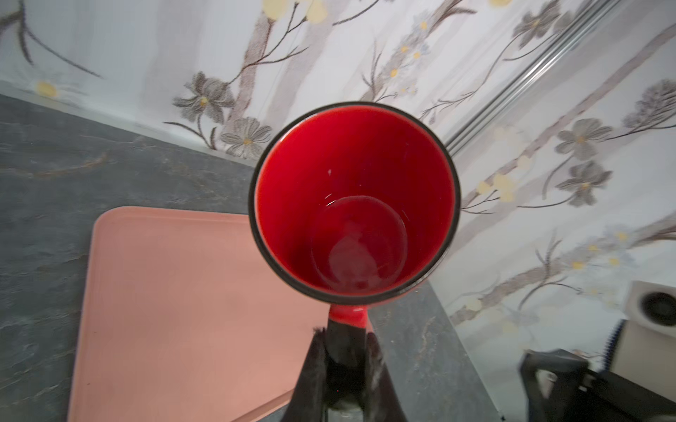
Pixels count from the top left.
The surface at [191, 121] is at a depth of 46 cm.
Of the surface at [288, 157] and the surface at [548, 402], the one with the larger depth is the surface at [548, 402].
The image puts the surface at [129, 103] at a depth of 40 cm.
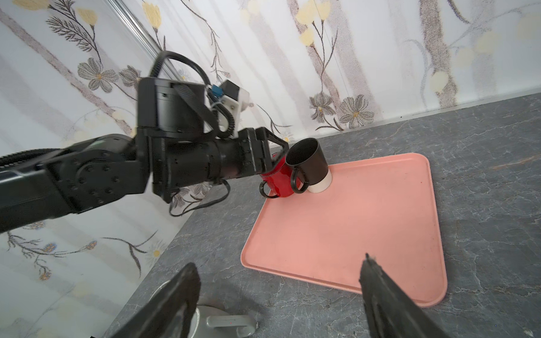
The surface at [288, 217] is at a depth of 50 cm.
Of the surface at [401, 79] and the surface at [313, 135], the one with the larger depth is the surface at [313, 135].
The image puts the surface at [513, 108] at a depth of 36 cm.
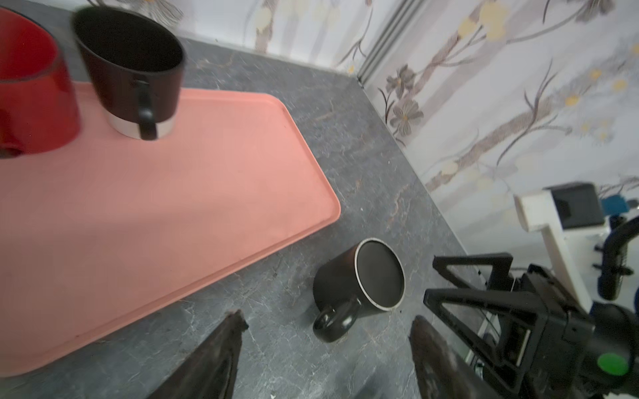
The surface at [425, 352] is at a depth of 8 cm.
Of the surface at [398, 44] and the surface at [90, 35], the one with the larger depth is the surface at [398, 44].
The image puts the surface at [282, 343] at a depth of 26 cm.
